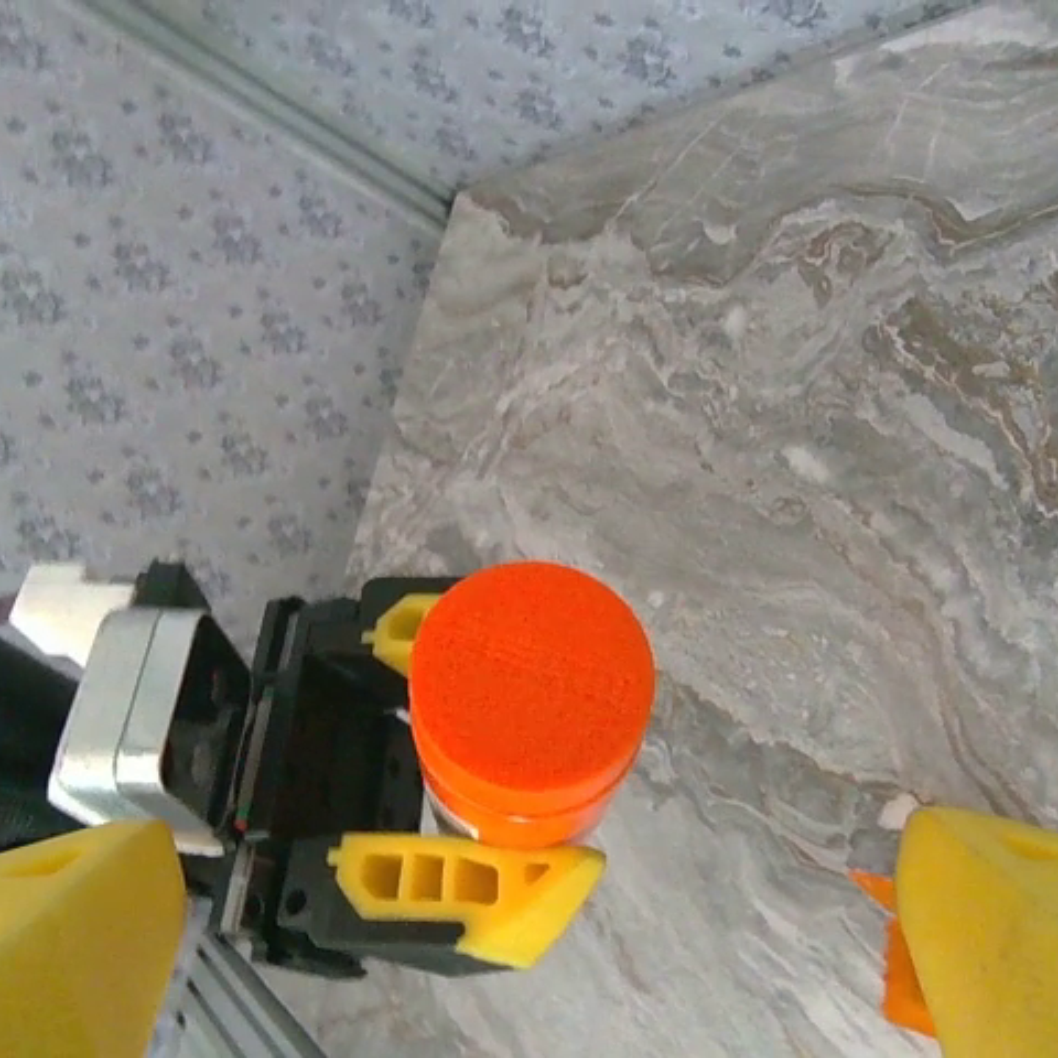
Input: The orange cap @ x=530, y=662 — how wide is it in reality? Roughly is fine.
Output: 5 centimeters
Input: Give me the depth of the orange cap @ x=530, y=662. Roughly is fine.
Output: 18 centimeters
